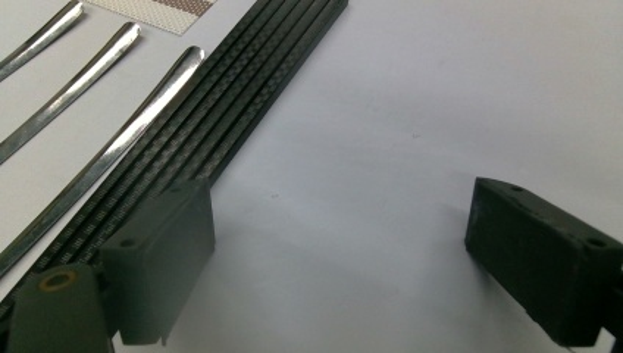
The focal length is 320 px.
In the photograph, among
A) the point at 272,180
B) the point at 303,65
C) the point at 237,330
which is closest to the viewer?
the point at 237,330

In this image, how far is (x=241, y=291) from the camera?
0.095 m

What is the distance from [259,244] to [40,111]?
10.7cm

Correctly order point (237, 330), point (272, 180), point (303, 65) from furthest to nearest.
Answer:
point (303, 65) > point (272, 180) > point (237, 330)

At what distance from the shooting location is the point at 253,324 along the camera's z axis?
91 mm

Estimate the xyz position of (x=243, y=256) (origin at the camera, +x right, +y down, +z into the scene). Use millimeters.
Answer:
(-21, 25, 99)

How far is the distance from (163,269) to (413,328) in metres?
0.068

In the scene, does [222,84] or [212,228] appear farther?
[222,84]

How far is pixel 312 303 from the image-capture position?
0.093 meters

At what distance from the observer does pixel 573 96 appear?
4.96 inches

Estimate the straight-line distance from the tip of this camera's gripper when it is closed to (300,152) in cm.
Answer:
2.0

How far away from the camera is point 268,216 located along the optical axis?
0.105 metres

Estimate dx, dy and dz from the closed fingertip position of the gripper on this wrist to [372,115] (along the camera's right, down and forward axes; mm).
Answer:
(15, -30, 11)

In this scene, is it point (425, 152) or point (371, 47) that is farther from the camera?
point (371, 47)

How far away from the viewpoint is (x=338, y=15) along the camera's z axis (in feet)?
0.488

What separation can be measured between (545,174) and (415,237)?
2.12 inches

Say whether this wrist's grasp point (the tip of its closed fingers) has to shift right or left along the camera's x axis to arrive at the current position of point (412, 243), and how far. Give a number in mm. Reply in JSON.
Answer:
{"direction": "right", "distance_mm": 23}

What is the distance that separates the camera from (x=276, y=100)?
127 millimetres

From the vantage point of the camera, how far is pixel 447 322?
3.54 inches

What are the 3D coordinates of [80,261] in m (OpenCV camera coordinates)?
(-0.071, 0.026, 0.097)

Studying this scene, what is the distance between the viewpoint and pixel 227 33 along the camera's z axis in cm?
14.6

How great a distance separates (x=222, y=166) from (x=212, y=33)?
7.3cm

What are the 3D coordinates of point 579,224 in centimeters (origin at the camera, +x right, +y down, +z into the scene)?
(5.2, 1.0, 6.2)

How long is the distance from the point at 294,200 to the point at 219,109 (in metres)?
0.046

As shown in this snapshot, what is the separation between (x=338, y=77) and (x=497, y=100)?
64 millimetres

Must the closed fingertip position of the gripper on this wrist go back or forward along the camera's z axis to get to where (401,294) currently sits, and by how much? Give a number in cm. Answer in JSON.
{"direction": "back", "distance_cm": 1.9}

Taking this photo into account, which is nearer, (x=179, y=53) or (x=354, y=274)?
(x=354, y=274)
